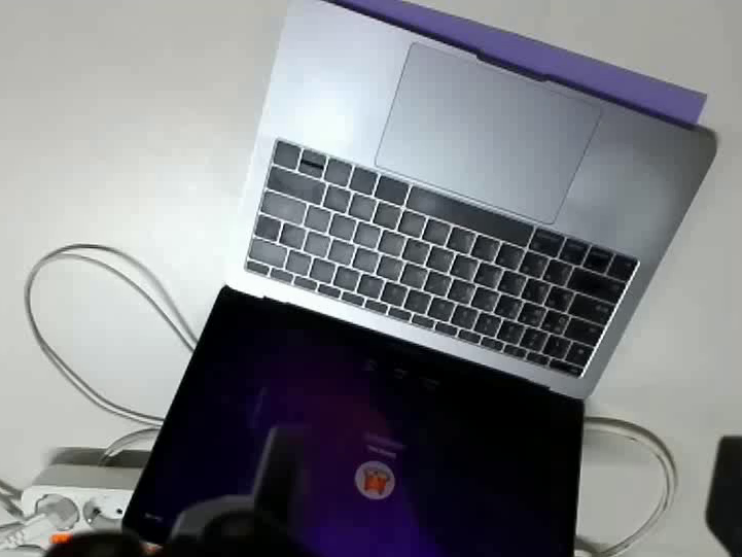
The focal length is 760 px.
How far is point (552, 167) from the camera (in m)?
0.522
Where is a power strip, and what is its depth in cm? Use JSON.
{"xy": [78, 492], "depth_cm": 63.4}
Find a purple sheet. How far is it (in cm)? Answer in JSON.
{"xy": [600, 78], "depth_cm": 50.2}
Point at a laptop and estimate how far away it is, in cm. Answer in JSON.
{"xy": [467, 197], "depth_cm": 53.5}
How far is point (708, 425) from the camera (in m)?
0.617
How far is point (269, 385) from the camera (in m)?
0.549
